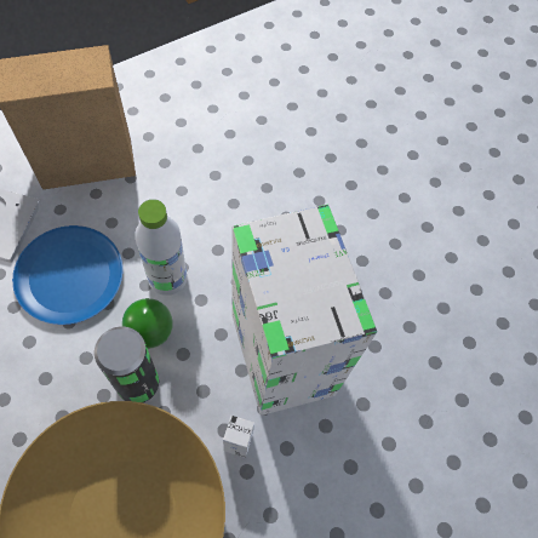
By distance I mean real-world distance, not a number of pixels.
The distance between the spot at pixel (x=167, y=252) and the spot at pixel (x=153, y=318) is 8 cm.
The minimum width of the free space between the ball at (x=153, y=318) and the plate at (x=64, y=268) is 4 cm.
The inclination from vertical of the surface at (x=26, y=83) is 90°.
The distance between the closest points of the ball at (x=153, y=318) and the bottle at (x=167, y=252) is 2 cm.
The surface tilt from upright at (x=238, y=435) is 90°.
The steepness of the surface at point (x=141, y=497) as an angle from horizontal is 0°.
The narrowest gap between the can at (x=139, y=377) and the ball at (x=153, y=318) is 1 cm.
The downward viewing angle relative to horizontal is 64°.
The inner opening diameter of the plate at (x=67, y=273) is 14 cm.
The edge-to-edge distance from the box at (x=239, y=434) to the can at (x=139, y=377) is 10 cm.
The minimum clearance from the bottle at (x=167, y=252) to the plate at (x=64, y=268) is 3 cm.
